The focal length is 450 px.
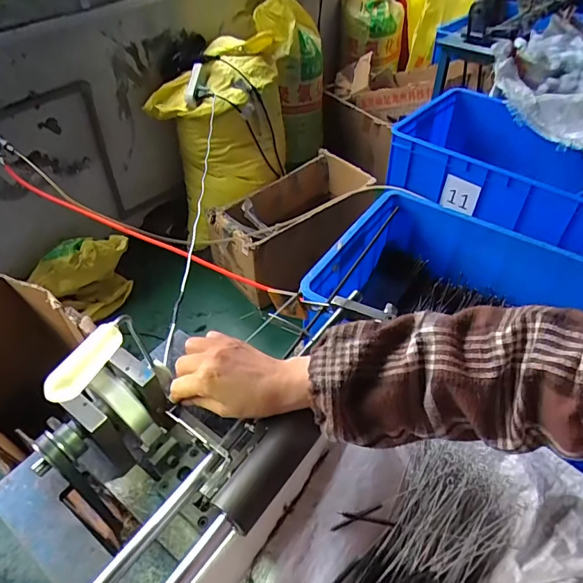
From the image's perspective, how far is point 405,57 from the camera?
204.7 cm

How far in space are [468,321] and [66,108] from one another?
1.33 m

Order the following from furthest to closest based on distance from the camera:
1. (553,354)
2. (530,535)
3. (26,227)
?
(26,227)
(530,535)
(553,354)

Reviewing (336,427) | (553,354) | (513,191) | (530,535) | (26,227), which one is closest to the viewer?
(553,354)

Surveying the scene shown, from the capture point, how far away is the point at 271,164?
5.212 feet

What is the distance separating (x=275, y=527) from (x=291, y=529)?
17 millimetres

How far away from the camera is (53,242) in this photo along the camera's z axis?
1.39 meters

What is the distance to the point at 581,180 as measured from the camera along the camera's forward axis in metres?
1.23

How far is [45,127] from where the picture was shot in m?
1.28

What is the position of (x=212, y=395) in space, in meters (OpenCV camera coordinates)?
(-0.078, 0.103, 0.441)

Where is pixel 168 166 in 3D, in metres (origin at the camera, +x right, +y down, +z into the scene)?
(-0.448, -0.453, 1.620)

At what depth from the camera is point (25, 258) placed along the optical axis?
136.4 centimetres

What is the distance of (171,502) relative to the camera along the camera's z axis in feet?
1.38

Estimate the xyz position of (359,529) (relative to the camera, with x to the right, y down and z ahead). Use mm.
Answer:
(72, 250, 466)

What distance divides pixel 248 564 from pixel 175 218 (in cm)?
145.3

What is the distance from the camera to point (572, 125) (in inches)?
49.50

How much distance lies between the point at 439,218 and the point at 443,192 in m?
0.29

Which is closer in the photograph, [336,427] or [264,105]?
[336,427]

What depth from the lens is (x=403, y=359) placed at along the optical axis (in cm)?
40.7

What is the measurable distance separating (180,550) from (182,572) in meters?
0.09

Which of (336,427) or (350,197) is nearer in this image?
(336,427)

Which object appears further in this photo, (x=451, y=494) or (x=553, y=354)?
(x=451, y=494)

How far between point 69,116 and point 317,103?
97.1 centimetres
